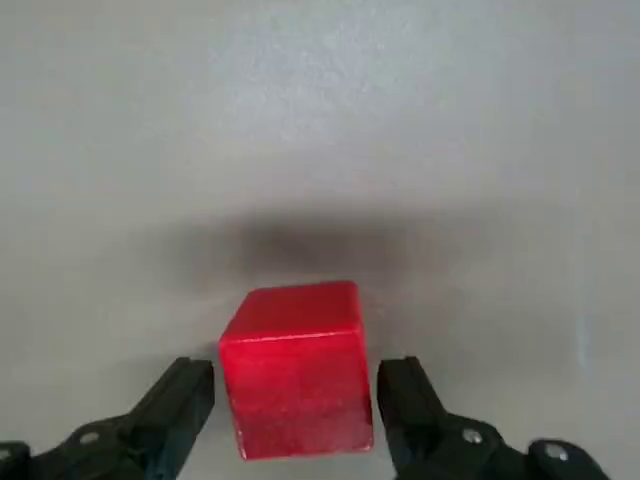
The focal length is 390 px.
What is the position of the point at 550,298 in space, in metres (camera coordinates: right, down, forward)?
(0.100, 0.024, 0.170)

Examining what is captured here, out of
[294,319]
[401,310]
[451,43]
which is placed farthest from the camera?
[401,310]

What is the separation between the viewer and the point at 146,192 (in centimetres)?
16.4

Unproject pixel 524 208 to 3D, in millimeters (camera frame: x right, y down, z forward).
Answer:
(85, -15, 162)

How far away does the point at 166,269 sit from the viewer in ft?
0.558

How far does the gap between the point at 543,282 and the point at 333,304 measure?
0.318 feet

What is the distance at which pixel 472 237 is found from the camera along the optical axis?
0.165 meters

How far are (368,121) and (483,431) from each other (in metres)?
0.116

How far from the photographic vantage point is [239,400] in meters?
0.121

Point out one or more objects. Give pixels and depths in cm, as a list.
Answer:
- red cube (301, 380): 12.0 cm

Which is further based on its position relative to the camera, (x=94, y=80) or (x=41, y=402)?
(x=41, y=402)

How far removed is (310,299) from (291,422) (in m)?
0.044

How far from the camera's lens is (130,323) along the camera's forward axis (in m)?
0.176

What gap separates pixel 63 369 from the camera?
0.181 m

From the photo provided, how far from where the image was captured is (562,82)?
0.498 ft

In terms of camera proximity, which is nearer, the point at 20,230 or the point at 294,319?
the point at 294,319

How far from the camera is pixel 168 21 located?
150 millimetres

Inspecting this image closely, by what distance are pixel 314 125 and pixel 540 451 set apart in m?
0.129
